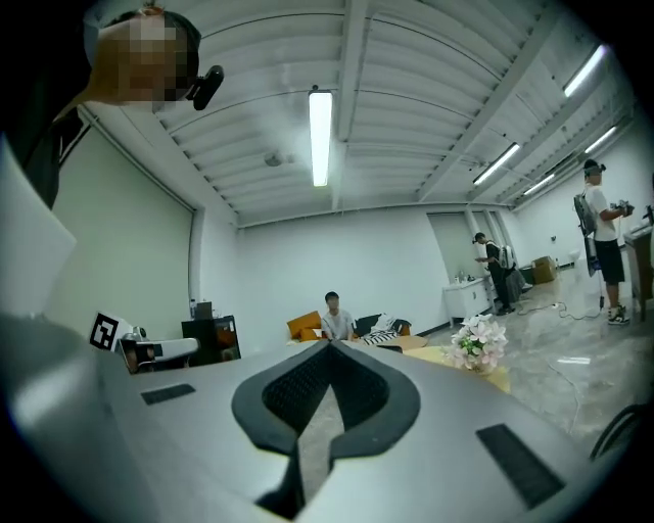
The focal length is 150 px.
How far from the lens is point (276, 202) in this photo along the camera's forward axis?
2.67 metres

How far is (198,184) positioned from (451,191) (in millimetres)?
4968

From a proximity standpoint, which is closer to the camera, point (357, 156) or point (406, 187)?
point (357, 156)

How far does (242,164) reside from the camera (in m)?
1.71

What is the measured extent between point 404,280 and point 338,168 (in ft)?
7.42

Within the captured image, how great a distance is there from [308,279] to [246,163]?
6.705 feet

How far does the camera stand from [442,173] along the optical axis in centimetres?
211.1

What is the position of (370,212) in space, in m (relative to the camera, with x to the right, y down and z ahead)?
(0.871, -1.065, 3.110)

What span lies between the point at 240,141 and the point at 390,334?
318.4 cm

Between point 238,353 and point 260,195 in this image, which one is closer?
point 238,353

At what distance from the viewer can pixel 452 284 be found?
2703 millimetres

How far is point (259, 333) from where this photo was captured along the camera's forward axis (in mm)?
2462

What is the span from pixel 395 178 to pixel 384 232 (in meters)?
1.07

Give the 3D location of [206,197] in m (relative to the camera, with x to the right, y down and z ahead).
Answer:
(-1.785, -0.963, 1.811)

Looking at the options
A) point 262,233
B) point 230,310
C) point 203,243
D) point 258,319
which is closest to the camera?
point 203,243

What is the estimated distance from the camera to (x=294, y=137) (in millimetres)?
1505

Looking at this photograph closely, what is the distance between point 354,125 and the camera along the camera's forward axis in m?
1.45

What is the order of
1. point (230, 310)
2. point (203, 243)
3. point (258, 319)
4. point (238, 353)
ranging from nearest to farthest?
point (238, 353)
point (203, 243)
point (230, 310)
point (258, 319)

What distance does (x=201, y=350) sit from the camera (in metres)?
1.05

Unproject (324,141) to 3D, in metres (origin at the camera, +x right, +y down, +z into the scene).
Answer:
(-0.046, -1.194, 1.280)

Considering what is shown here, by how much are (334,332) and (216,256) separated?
2066mm

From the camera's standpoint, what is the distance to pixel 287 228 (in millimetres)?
2958

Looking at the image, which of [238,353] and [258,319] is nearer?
[238,353]
